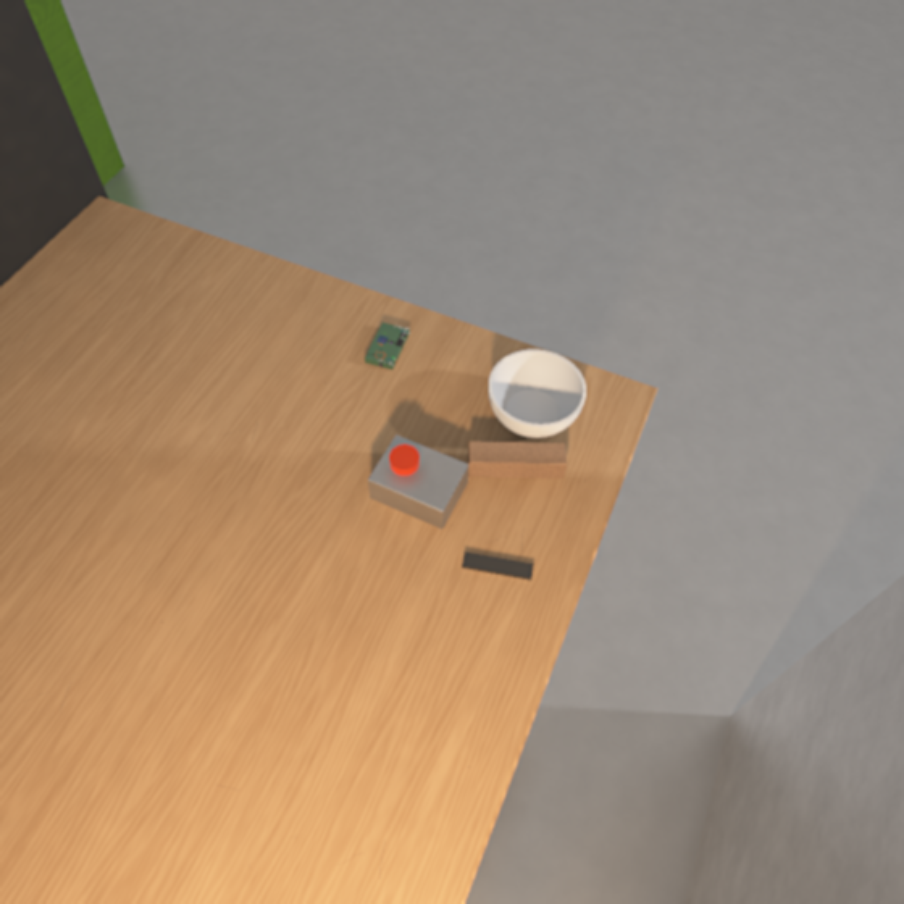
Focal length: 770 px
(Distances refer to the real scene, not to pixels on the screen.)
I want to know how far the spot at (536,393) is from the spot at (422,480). ~17.0 centimeters
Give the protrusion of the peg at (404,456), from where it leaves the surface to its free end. ~1.0 centimeters
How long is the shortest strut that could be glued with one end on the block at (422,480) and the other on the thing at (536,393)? ~5.9 centimeters
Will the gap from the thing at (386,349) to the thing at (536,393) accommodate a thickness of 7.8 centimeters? yes
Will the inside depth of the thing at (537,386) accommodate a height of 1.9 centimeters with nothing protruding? yes
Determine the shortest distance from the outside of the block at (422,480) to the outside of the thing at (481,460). ~0.6 centimeters
